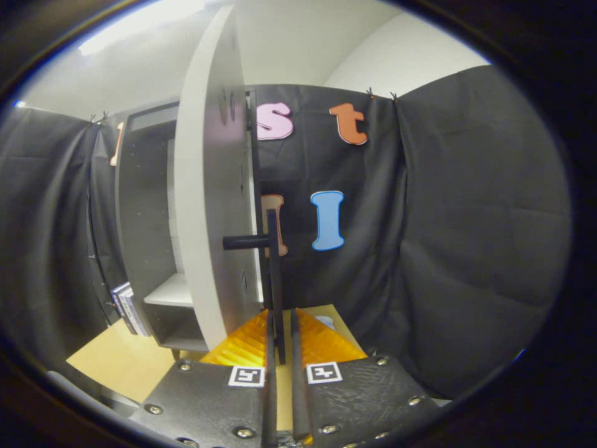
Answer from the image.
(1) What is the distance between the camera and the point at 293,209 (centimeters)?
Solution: The point at 293,209 sits about 66.6 cm away.
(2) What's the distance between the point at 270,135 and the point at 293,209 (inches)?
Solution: Somewhere around 11.6 in.
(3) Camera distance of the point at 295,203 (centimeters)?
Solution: Looks like 66.6 cm.
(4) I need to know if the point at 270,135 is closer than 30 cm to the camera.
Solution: No.
